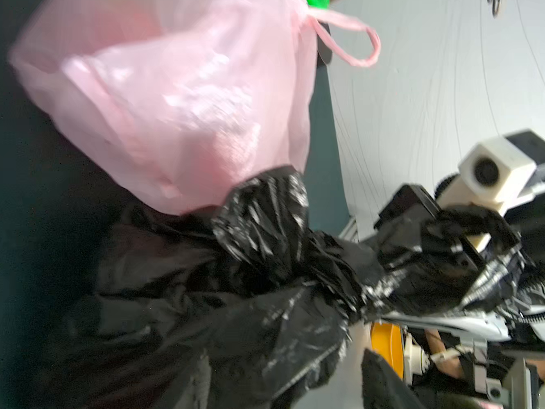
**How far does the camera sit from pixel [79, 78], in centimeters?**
In this image, the depth of pixel [79, 78] is roughly 12.3 cm.

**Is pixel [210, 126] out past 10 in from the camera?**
no

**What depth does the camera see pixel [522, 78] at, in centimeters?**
Pixel [522, 78] sits 53.2 cm from the camera.

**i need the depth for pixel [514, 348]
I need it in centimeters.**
From the viewpoint of this photo, pixel [514, 348] is 36.9 cm away.

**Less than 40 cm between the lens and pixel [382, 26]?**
no

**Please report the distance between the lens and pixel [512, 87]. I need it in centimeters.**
From the lens, pixel [512, 87] is about 54.4 cm away.

